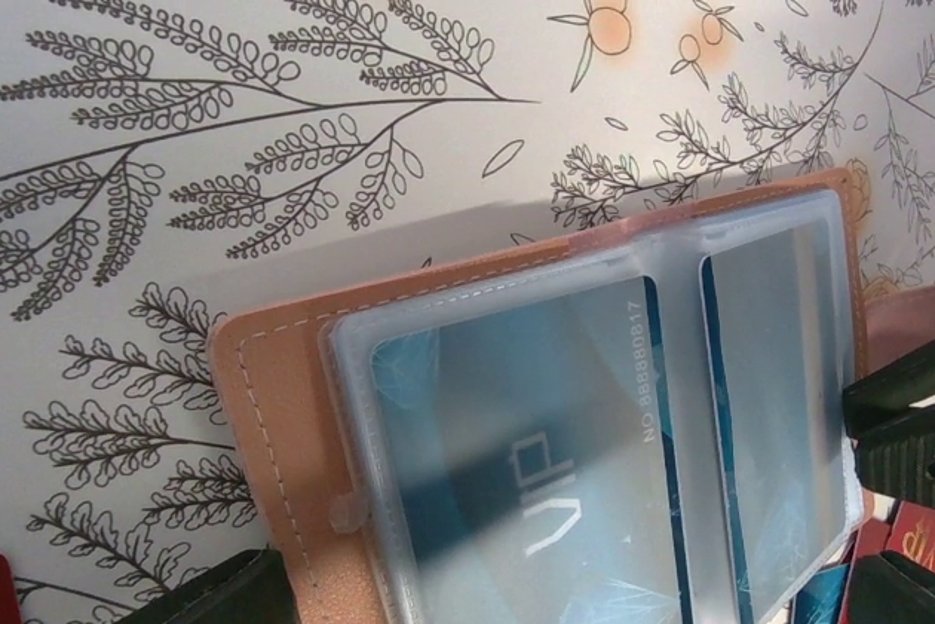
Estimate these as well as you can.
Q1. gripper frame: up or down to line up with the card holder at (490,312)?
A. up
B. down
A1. A

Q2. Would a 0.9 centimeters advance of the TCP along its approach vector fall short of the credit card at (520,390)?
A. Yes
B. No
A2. A

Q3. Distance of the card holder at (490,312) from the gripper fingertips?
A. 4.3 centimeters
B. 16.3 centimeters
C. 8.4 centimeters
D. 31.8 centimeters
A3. A

